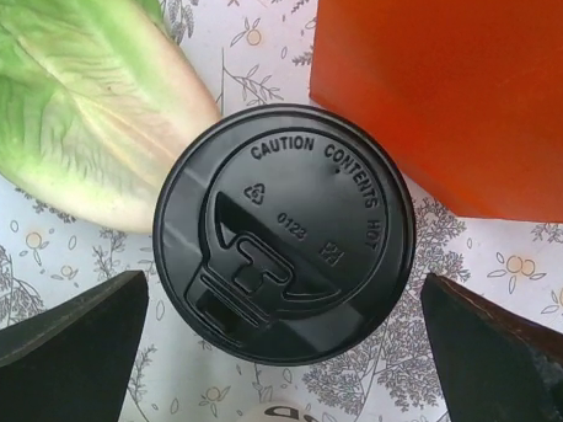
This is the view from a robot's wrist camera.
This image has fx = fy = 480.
depth to the spot at pixel (26,138): 197 mm.
the spot at pixel (446,399) distance to camera: 128 mm.
estimated 3D distance, the spot at pixel (173,283) to the spot at pixel (494,175): 119 mm.
nearest to cam (the spot at pixel (494,175)|the spot at pixel (173,283)): The spot at pixel (173,283).
far object the spot at pixel (487,384) vs the spot at pixel (328,148): The spot at pixel (328,148).
